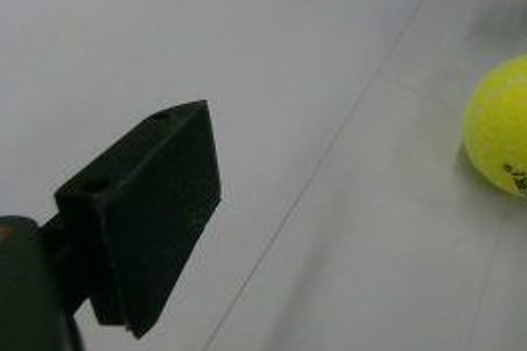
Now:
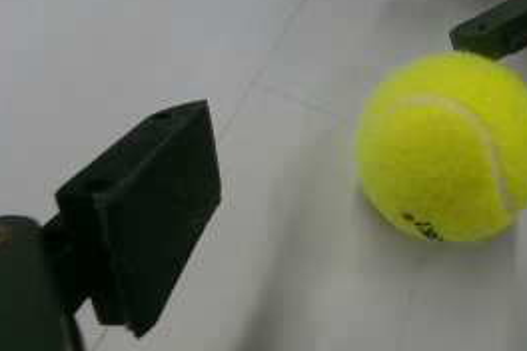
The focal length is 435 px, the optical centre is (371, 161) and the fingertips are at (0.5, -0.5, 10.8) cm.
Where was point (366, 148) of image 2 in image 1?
[478, 116]
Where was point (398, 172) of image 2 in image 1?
[505, 131]
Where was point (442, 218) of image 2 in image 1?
out of view
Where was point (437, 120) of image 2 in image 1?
out of view
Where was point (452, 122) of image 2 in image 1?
out of view
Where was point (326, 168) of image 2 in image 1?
[432, 140]
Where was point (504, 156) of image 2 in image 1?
out of view
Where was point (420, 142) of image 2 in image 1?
[524, 109]
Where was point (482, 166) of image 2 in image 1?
out of view
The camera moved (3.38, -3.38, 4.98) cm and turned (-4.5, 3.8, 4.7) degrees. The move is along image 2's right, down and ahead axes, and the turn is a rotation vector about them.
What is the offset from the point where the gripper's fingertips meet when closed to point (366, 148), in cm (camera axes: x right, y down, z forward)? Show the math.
In image 1: (478, 116)
Lens distortion: small
Corrected for the turn = (478, 116) rotated by (4.5, -3.8, -4.7) degrees = (444, 75)
Parallax in x = 444 - 366 = 78 px
Pixels from centre = 444 - 371 = 73 px
Depth = (focal length * move right - pixels from centre * move ahead) / parallax = (435 * 3.38 - 73 * 4.98) / 78 = (1470.3 - 363.54) / 78 = 1106.76 / 78 = 14.2 cm
Right of the camera = (x - centre x) * depth / focal length = (366 - 371) * 14.2 / 435 = -0.2 cm
Down from the camera = (y - centre y) * depth / focal length = (148 - 161) * 14.2 / 435 = -0.4 cm
From the fingertips = (right, down, depth) - fingertips = (-0.2, -0.4, 14.2) - (0.5, -0.5, 10.8) = (-0.7, 0.1, 3.4) cm
Would the fingertips close on that exact spot? no
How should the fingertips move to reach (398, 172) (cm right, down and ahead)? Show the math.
In image 1: (505, 131)
Lens distortion: small
Corrected for the turn = (505, 131) rotated by (4.5, -3.8, -4.7) degrees = (471, 88)
Parallax in y = 88 - 172 = -84 px
Pixels from centre = 88 - 161 = -73 px
Depth = (focal length * move down - pixels from centre * move ahead) / parallax = (435 * (-3.38) - (-73) * 4.98) / (-84) = (-1470.3 - (-363.54)) / (-84) = -1106.76 / (-84) = 13.2 cm
Right of the camera = (x - centre x) * depth / focal length = (398 - 371) * 13.2 / 435 = 0.8 cm
Down from the camera = (y - centre y) * depth / focal length = (172 - 161) * 13.2 / 435 = 0.3 cm
From the fingertips = (right, down, depth) - fingertips = (0.8, 0.3, 13.2) - (0.5, -0.5, 10.8) = (0.3, 0.8, 2.4) cm
Would the fingertips close on that exact spot? no
